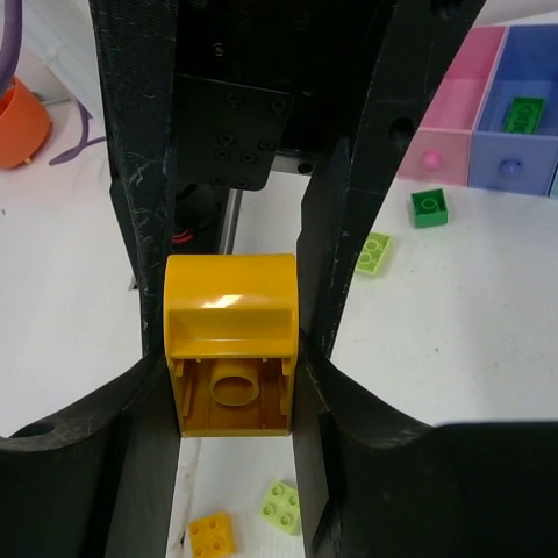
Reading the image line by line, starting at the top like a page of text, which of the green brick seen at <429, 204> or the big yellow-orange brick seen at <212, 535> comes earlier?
the green brick
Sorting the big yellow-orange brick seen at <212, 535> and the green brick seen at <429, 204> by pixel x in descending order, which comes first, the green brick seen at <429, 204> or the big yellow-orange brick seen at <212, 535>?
the green brick
